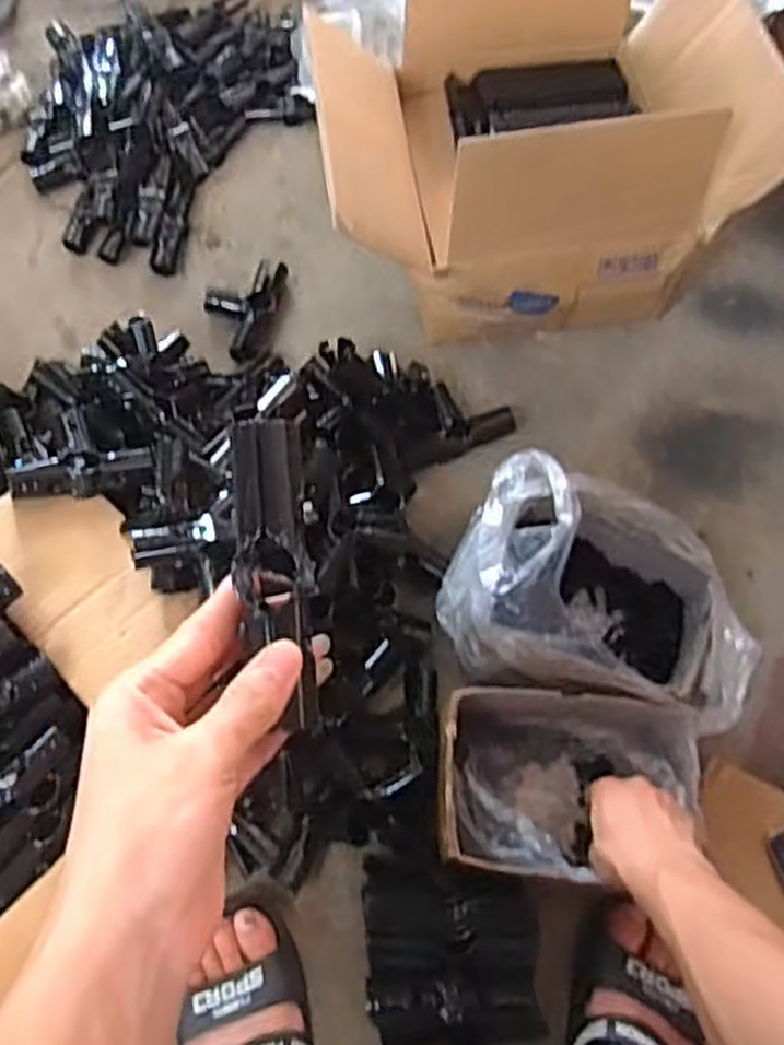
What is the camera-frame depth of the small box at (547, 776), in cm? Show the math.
Edges: (439, 782), (700, 782)
True size parallel to the image plane ≈ 22.6 cm
Size in pixels = 700 − 439 = 261 px
Focal length ≈ 870 px
Depth = focal length × true size ÷ size in pixels = 870 × 22.6 ÷ 261 = 75.3 cm
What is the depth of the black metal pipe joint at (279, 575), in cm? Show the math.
Edges: (269, 417), (291, 734)
True size parallel to the image plane ≈ 13.4 cm
Size in pixels = √((291 − 269)² + (734 − 417)²) = 318 px
Depth = focal length × true size ÷ size in pixels = 870 × 13.4 ÷ 318 = 36.7 cm
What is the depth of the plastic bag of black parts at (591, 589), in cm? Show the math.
Edges: (444, 573), (757, 647)
True size parallel to the image plane ≈ 30.1 cm
Size in pixels = √((757 − 444)² + (647 − 573)²) = 322 px
Depth = focal length × true size ÷ size in pixels = 870 × 30.1 ÷ 322 = 81.3 cm
